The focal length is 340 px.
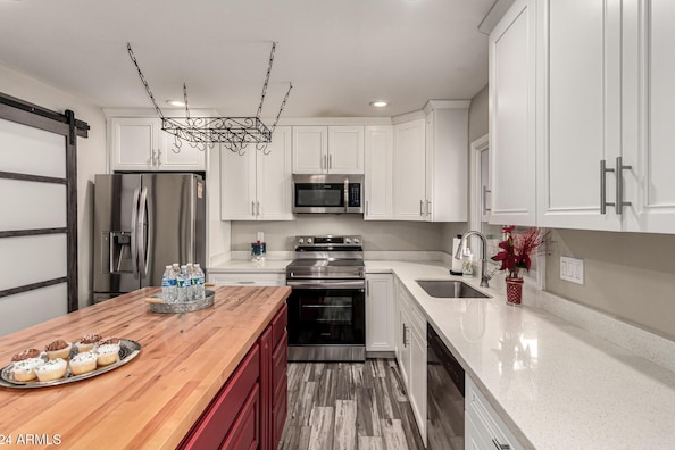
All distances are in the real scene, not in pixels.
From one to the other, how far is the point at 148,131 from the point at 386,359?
3.22 metres

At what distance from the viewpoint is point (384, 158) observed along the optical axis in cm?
357

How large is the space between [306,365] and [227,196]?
1897 mm

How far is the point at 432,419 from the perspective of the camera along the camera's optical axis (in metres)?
1.78

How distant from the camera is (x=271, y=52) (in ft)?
7.10

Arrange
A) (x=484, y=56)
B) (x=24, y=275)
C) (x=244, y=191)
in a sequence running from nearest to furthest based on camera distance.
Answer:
1. (x=484, y=56)
2. (x=24, y=275)
3. (x=244, y=191)

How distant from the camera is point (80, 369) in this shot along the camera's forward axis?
108 centimetres

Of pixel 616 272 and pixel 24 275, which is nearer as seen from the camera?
pixel 616 272

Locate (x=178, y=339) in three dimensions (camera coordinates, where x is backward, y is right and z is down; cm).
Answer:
(-141, -64, 46)

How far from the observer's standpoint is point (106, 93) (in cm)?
294

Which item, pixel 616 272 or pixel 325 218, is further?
pixel 325 218

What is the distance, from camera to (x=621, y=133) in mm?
880

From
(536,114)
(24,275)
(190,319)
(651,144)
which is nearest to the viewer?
(651,144)

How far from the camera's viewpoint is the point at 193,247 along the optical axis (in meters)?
3.16

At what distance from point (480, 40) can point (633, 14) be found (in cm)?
128

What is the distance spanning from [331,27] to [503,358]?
1.79m

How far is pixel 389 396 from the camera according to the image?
8.79 feet

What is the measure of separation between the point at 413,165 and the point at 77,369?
117 inches

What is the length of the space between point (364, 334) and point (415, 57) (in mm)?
2374

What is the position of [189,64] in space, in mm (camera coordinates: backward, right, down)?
(-2337, -1005, -1094)

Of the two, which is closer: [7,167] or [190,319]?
[190,319]

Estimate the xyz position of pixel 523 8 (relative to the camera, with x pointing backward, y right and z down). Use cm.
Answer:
(-138, 77, -89)

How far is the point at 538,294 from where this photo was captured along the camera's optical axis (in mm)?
1823
